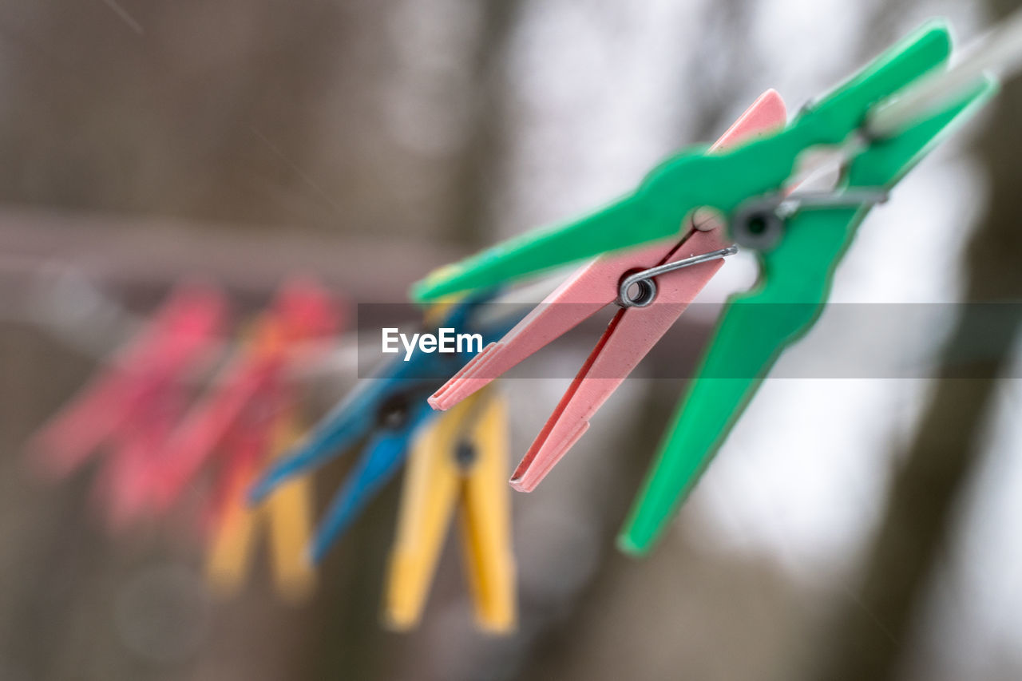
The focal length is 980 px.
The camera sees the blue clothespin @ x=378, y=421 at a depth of 19 cm.
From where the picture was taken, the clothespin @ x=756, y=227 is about 13 cm away.
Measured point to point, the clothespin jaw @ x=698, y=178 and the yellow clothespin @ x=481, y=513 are 10 cm apart.
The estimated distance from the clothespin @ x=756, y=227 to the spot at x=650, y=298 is 2 cm.
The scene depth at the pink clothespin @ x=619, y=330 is 14 cm.
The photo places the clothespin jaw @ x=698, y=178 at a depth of 12 cm.
